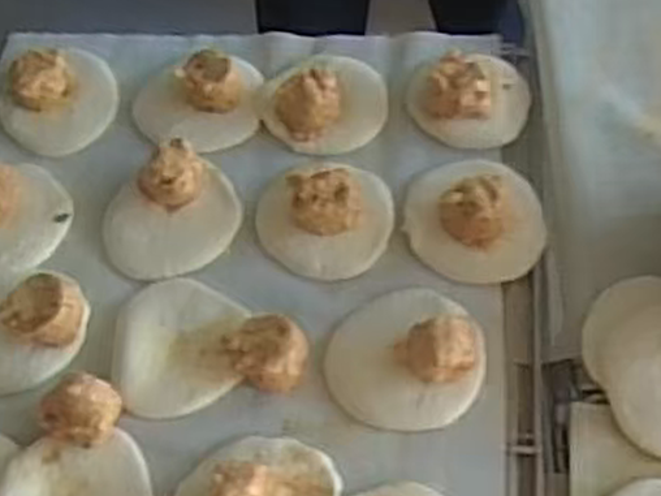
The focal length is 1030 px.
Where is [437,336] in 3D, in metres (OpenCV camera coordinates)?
(0.060, 0.049, 0.577)

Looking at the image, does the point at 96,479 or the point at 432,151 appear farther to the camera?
the point at 432,151

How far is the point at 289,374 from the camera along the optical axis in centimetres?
59.6

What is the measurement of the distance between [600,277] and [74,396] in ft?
1.054

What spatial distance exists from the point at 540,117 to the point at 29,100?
13.83 inches

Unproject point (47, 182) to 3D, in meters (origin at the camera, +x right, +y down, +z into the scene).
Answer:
(-0.186, -0.043, 0.679)

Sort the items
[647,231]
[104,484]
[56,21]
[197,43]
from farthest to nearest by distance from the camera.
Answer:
[56,21], [197,43], [647,231], [104,484]

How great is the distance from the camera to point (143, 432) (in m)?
0.605

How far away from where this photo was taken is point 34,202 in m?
0.670

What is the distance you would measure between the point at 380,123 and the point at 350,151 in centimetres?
3.1

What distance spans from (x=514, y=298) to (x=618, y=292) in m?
0.064

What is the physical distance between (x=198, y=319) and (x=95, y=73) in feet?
0.733

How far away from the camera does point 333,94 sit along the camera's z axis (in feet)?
2.272

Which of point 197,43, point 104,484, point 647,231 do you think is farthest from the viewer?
point 197,43

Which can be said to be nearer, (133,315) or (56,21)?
(133,315)

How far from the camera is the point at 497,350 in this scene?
2.013 feet

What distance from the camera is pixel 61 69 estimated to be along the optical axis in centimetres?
72.1

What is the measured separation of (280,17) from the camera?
1.362m

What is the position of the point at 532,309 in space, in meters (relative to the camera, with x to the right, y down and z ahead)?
(0.125, 0.038, 0.639)

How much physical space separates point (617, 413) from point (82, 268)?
0.338m

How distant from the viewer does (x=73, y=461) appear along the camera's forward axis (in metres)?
0.595

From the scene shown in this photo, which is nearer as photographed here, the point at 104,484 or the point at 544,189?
the point at 104,484

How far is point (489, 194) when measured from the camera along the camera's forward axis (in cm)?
62.9
